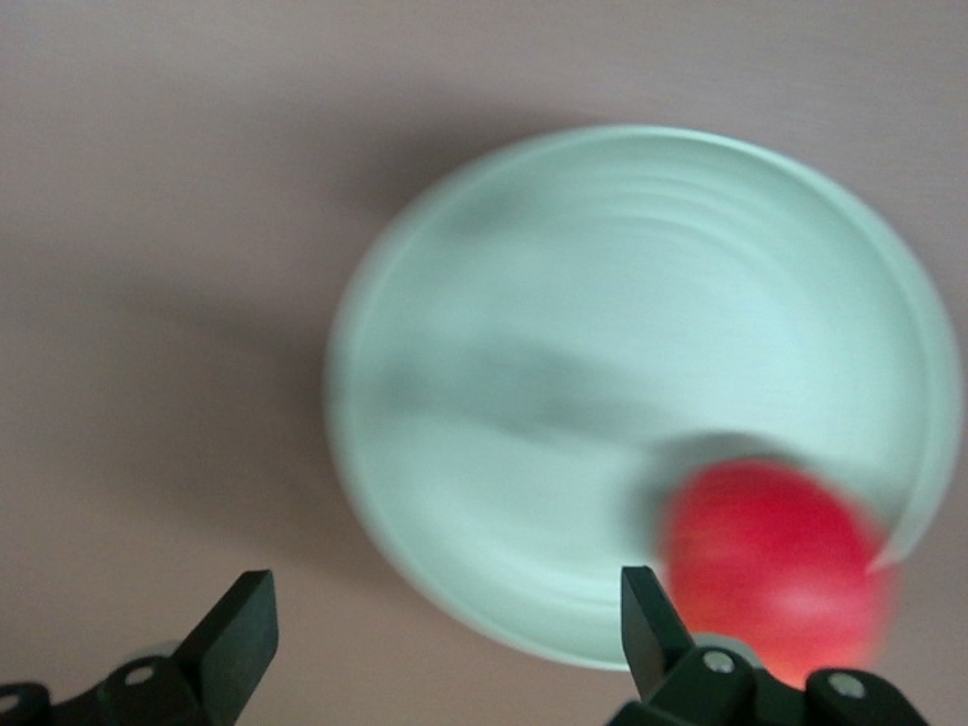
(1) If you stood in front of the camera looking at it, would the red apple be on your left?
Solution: yes
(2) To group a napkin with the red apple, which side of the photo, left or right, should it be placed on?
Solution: right
